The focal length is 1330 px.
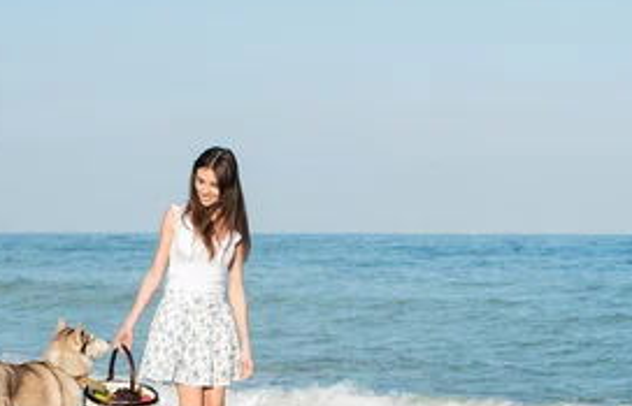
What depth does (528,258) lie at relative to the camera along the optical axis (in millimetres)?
45783

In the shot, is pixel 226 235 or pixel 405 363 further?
pixel 405 363

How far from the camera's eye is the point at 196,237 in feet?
26.8

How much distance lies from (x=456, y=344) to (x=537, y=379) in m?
3.97

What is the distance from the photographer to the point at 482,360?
59.4 feet

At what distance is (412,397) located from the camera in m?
14.6

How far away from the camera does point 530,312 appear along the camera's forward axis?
2471 cm

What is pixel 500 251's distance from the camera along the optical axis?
175ft

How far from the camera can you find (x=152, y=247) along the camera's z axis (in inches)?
2491

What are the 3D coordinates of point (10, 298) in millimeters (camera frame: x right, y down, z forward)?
(-7348, 2281, 31612)

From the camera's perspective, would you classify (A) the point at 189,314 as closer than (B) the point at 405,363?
Yes

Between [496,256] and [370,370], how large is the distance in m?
31.4

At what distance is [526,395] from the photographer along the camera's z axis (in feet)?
49.0

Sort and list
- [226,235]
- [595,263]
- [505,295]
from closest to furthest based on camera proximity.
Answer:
[226,235] → [505,295] → [595,263]

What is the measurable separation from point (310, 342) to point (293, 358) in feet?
6.76

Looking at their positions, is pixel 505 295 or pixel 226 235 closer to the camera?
pixel 226 235

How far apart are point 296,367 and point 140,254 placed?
127ft

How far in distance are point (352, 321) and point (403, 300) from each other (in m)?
3.87

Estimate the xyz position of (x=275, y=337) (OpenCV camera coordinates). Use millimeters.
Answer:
(-656, 2183, 21572)

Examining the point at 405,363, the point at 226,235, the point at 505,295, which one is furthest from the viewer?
the point at 505,295

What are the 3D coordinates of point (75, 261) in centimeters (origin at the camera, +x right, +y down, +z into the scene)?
(-896, 215, 4924)

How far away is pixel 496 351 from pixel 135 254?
124 ft

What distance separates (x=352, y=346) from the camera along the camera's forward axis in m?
20.1
